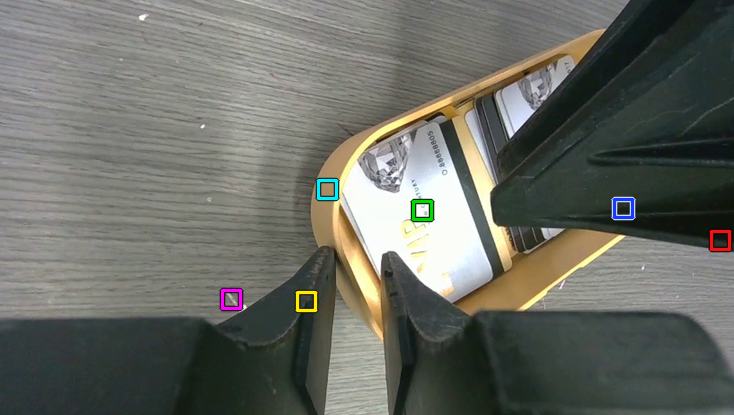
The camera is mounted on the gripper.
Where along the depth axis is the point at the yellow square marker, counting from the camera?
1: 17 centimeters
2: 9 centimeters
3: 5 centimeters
2
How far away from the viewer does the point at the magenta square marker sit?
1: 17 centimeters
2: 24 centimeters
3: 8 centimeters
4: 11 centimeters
1
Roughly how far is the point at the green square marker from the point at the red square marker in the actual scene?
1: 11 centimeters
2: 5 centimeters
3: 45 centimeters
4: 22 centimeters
1
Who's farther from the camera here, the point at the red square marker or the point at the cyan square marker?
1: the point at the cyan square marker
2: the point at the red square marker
1
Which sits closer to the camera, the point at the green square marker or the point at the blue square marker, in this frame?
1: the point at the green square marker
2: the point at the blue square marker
2
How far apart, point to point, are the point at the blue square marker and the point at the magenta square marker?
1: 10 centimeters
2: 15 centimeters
2
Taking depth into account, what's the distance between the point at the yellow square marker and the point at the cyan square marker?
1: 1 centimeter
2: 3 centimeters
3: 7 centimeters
3
